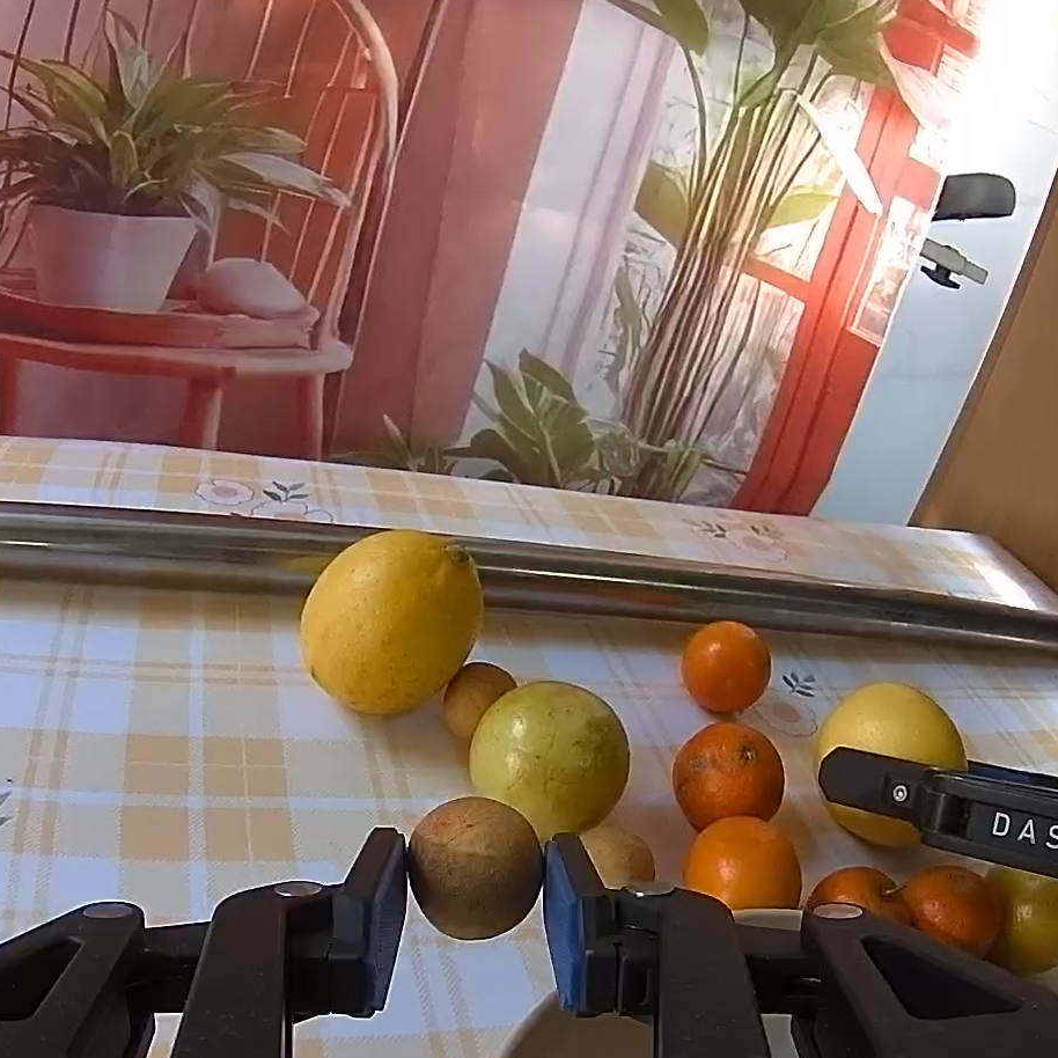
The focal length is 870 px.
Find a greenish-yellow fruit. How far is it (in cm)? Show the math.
Pixel: (552, 752)
Edge pixels: (490, 708), (616, 802)
Apparent span = sqrt((616 - 490)**2 + (802 - 708)**2) = 157 px
Actual span ~ 4.6 cm
Depth = focal length * actual span / apparent span = 870 * 4.6 / 157 = 25.5 cm
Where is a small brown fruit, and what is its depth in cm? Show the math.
Pixel: (475, 857)
Edge pixels: (475, 796), (475, 939)
Apparent span = 939 - 796 = 143 px
Actual span ~ 2.4 cm
Depth = focal length * actual span / apparent span = 870 * 2.4 / 143 = 14.6 cm
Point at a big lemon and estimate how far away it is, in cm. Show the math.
Pixel: (391, 617)
Edge pixels: (347, 705), (432, 535)
Apparent span = sqrt((432 - 347)**2 + (705 - 535)**2) = 190 px
Actual span ~ 5.9 cm
Depth = focal length * actual span / apparent span = 870 * 5.9 / 190 = 27.0 cm
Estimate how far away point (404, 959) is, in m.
0.215
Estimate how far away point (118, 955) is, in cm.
8.4
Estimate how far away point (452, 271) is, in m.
0.679
